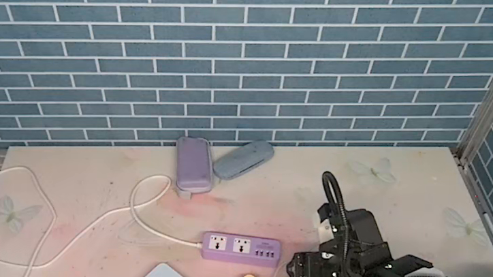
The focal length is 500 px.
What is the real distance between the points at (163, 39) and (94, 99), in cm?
23.1
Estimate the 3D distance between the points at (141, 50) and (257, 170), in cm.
37.7
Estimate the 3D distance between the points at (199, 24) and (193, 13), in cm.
2.7
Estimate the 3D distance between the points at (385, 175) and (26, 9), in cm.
87.3
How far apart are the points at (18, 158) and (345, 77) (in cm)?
79.5
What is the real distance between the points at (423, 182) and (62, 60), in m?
0.875
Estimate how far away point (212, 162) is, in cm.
118.7
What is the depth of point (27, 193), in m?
1.155
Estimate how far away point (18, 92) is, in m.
1.129
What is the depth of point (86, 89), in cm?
112.6
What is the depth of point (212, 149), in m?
1.240
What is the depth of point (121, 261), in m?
1.041
